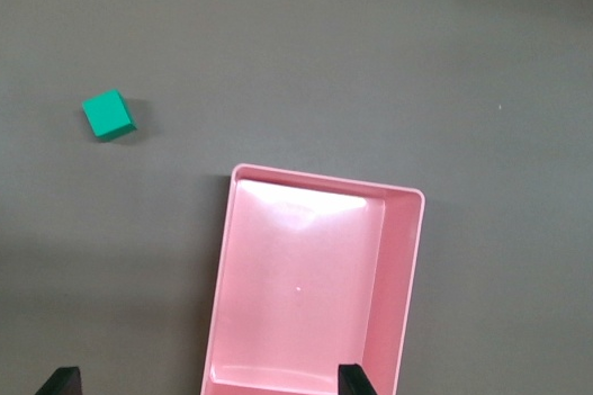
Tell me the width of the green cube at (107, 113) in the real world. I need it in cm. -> Somewhere near 5.1 cm.
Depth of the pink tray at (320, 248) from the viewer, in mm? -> It's 627 mm away.
